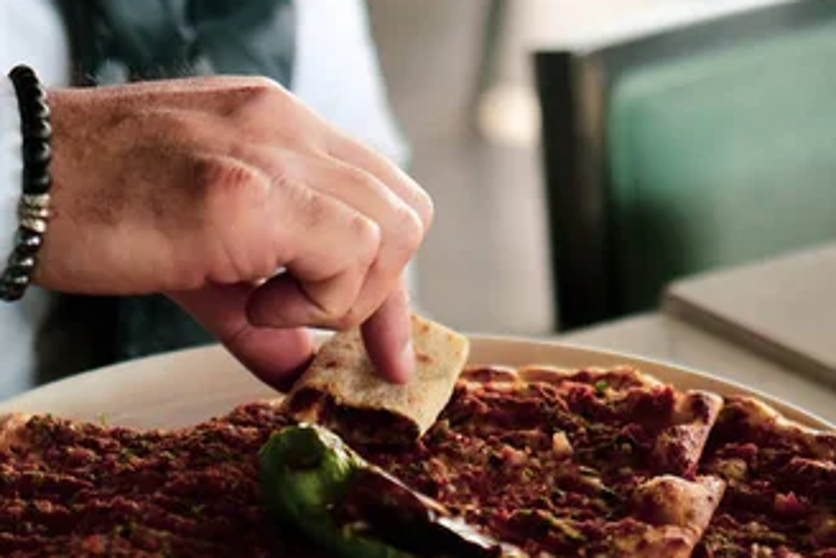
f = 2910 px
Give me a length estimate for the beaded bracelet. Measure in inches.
3 inches
